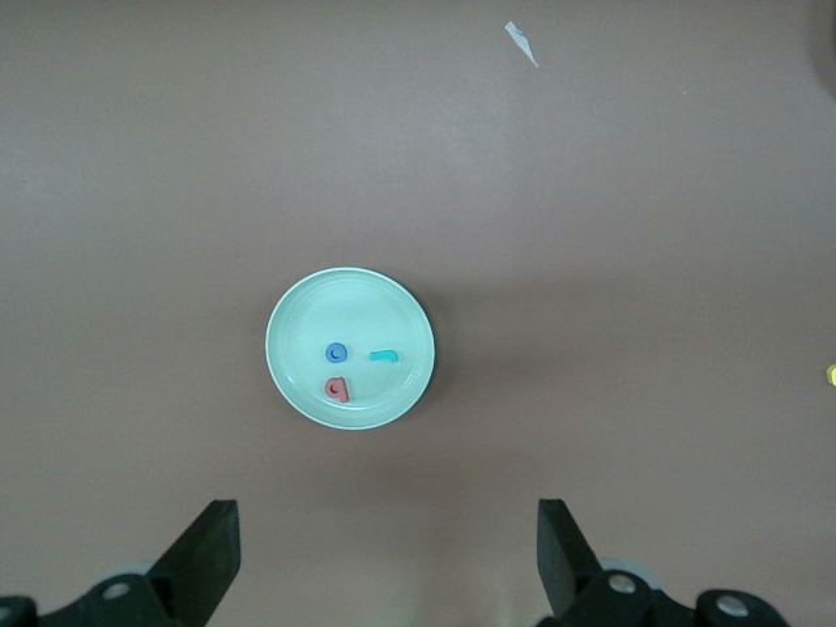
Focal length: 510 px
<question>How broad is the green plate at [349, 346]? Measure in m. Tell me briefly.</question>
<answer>The green plate at [349, 346] is roughly 0.198 metres across.</answer>
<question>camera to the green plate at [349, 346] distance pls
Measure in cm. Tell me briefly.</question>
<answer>The green plate at [349, 346] appears at a camera distance of 61.2 centimetres.</answer>
